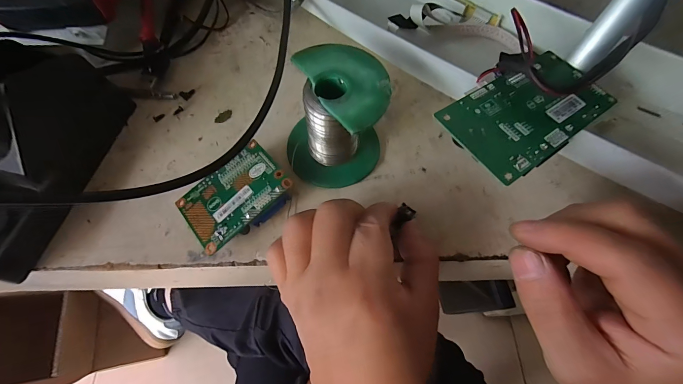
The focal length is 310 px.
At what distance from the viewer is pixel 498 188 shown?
0.228 metres

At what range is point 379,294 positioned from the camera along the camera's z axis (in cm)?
14.8

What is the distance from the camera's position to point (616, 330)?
0.138m

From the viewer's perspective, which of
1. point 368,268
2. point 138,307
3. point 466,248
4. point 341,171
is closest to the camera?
point 368,268

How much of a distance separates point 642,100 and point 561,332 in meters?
0.207

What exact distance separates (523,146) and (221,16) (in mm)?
278

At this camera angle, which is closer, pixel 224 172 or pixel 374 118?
pixel 374 118

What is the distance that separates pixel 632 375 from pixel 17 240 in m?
0.331

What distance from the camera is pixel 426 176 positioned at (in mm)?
233

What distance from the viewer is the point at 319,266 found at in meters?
0.164

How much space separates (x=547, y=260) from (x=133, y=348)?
2.853 feet

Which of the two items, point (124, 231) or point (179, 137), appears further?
point (179, 137)

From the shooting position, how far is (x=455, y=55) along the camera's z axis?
27.2 centimetres

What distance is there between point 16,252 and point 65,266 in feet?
0.086

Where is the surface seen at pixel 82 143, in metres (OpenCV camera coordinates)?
(-0.184, -0.035, 0.222)

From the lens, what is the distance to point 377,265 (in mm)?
156

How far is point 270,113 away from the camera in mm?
253

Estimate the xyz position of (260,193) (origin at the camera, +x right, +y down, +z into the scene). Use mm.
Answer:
(-54, 1, 209)

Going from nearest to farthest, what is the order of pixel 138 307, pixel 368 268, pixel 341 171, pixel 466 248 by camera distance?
pixel 368 268
pixel 466 248
pixel 341 171
pixel 138 307

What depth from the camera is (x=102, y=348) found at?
63.5 centimetres

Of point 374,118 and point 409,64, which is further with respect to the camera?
point 409,64

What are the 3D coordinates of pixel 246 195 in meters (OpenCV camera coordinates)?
(-0.064, 0.002, 0.210)

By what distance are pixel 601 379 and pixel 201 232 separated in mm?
222
